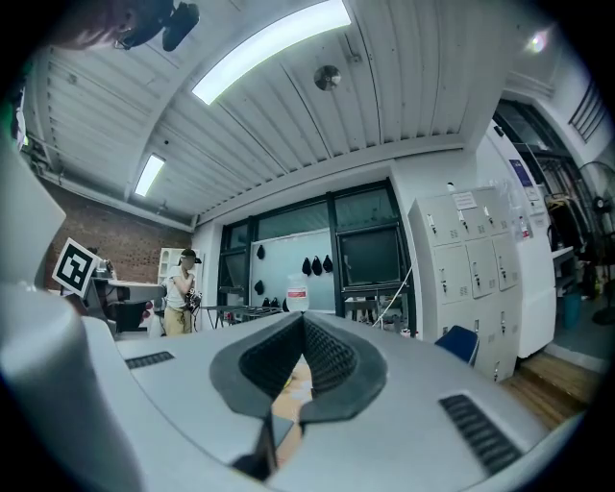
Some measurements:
Input: How far does the spot at pixel (366, 219) lie from the point of view of this shot, in centimeters? Answer in JSON.
Output: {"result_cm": 207}
Input: Estimate depth: the spot at pixel (333, 287). Report lengths in centimeters. Answer in JSON.
Output: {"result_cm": 196}
Input: From the camera, how far is the spot at pixel (302, 227), in centimeters? Answer in JSON.
Output: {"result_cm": 249}
Input: Estimate depth: the spot at pixel (225, 270). Report lengths in centimeters. Answer in JSON.
Output: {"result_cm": 306}
